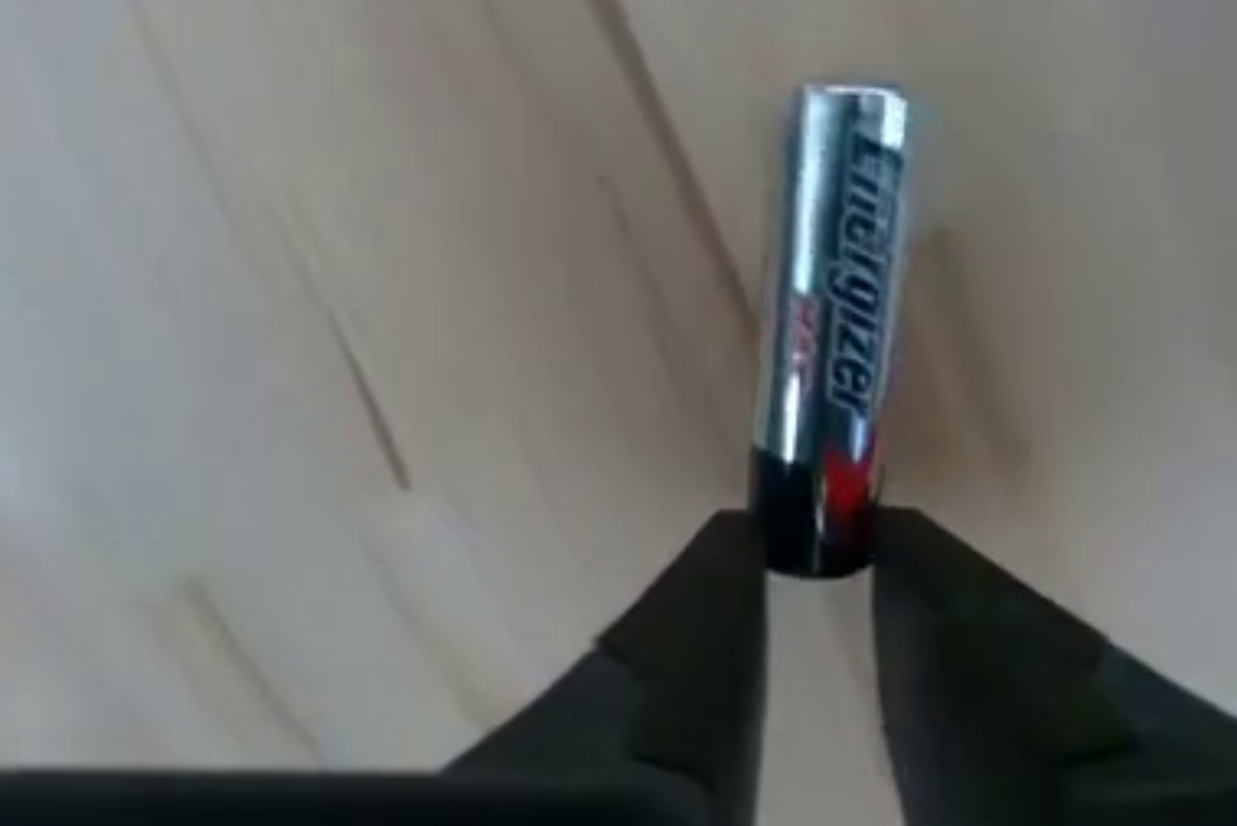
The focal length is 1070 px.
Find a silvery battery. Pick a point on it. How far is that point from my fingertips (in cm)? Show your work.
Where the fingertips would meet: pixel (810, 565), depth ≈ 10.9 cm
Silvery battery: pixel (833, 272), depth ≈ 9.9 cm
Ahead = object depth − fingertip depth = 9.9 − 10.9 = -1.0 cm
Right of the fingertips ≈ 0.1 cm
Down from the fingertips ≈ -2.9 cm
Total distance = √(ahead² + right² + down²) = √((-1.0)² + 0.1² + (-2.9)²) = 3.1 cm
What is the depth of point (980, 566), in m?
0.089
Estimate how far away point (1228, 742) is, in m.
0.061
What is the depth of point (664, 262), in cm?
11.3
